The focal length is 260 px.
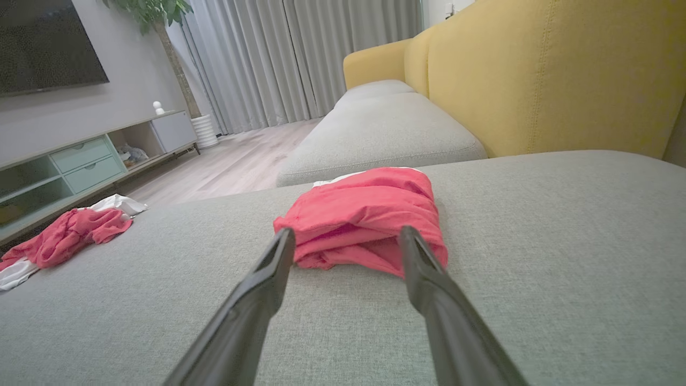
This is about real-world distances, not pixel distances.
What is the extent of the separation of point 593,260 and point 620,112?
0.48m

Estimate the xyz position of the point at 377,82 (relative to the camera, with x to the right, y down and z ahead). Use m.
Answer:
(0.326, -1.262, 2.513)

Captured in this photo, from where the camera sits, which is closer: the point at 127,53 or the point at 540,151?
the point at 540,151

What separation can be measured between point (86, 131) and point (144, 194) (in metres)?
0.85

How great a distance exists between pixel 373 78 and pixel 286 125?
143.0 cm

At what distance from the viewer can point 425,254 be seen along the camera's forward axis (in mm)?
93

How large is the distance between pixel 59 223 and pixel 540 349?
25.71 inches

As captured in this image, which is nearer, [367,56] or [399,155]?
[399,155]

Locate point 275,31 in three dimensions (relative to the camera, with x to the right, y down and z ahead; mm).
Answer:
(-857, -2301, 3259)

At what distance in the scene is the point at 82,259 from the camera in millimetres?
387

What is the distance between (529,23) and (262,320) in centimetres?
66.7

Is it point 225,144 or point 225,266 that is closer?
point 225,266

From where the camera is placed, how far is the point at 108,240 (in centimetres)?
42.3

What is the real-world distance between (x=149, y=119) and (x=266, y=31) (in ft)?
6.19

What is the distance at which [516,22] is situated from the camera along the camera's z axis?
506mm

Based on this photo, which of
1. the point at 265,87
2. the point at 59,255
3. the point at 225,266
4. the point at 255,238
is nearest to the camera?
the point at 225,266

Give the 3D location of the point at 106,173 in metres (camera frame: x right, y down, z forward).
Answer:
(-1.790, -0.308, 1.939)

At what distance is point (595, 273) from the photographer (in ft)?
0.64

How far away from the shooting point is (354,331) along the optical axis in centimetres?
19.4

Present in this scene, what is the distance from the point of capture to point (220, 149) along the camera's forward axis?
3031 mm

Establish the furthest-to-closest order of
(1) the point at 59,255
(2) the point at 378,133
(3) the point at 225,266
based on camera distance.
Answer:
1. (2) the point at 378,133
2. (1) the point at 59,255
3. (3) the point at 225,266

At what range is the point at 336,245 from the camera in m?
0.23

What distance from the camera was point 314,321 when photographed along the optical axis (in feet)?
0.68
